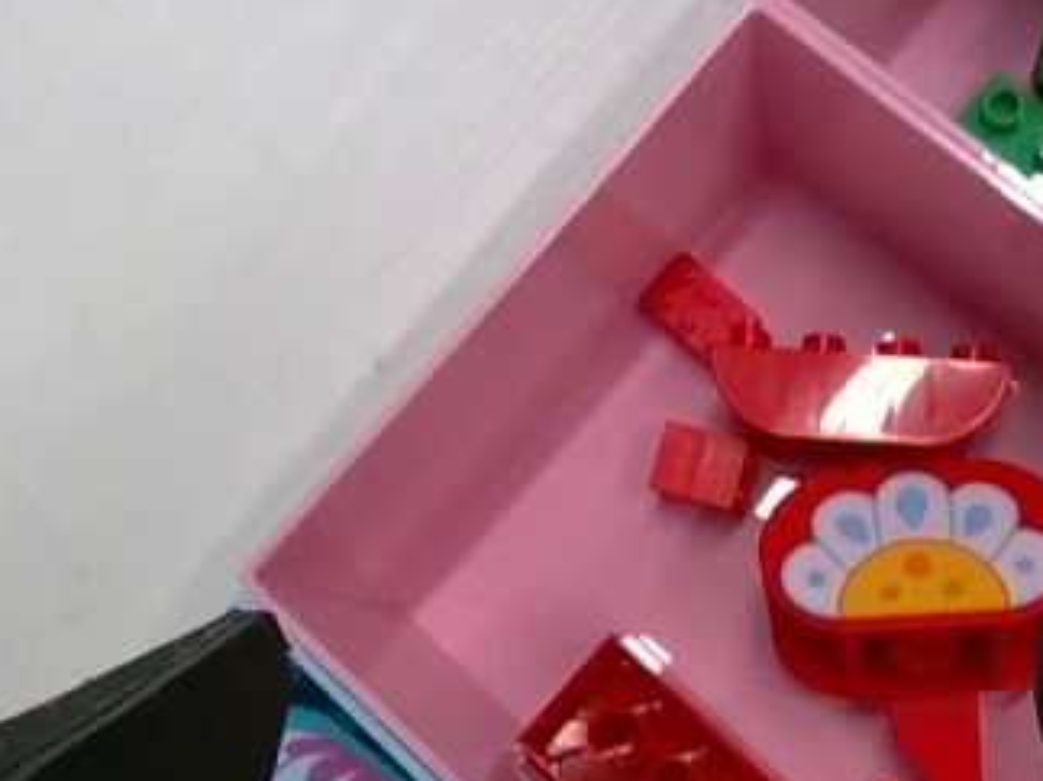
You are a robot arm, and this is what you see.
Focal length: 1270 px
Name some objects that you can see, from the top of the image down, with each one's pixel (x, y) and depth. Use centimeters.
red toy brick: [686, 298], 29.4 cm
red curved block: [818, 395], 26.4 cm
red toy brick: [692, 463], 28.3 cm

